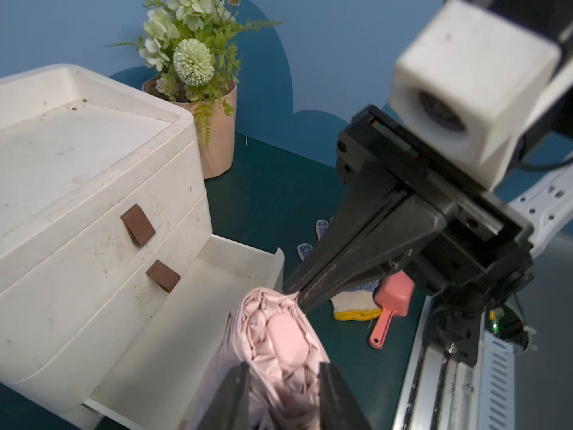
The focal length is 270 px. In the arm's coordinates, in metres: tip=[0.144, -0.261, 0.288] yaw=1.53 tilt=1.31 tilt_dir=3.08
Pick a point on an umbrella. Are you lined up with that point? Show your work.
Umbrella: at (282, 339)
Spot straight below the gripper: (284, 367)
Offset right in the image ~ 0.000 m
Offset up in the image ~ 0.009 m
Image right, in the arm's axes = (cos(yaw), sin(yaw)) = (cos(1.53), sin(1.53)) = (0.041, 0.999)
Image up, in the arm's axes = (-sin(yaw), cos(yaw)) = (-0.999, 0.041)
Move = offset right * image right + offset up * image up = 0.000 * (0.041, 0.999) + 0.009 * (-0.999, 0.041) = (-0.009, 0.000) m
Target = tip + move = (0.144, -0.261) + (-0.009, 0.000) = (0.135, -0.261) m
Length of the move = sqrt((-0.009)**2 + 0.000**2) = 0.009 m
Lined up (within 0.02 m)? 0.009 < 0.02, so yes
